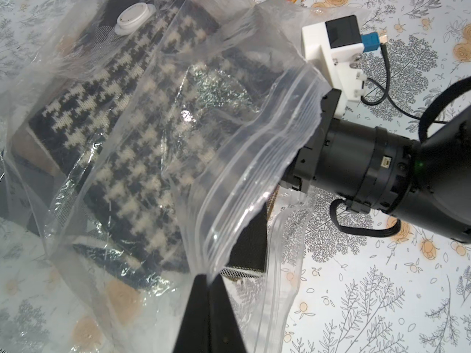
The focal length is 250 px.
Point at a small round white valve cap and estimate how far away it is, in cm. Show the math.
Pixel: (139, 11)
Endpoints: (116, 33), (147, 3)
Apparent size = sqrt((147 - 116)**2 + (33 - 3)**2) = 43 px
Physical size ~ 5.0 cm
Depth = focal length * physical size / apparent size = 250 * 5.0 / 43 = 29.1 cm
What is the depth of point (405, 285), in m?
0.28
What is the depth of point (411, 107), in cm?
34.8
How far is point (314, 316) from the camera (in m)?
0.27
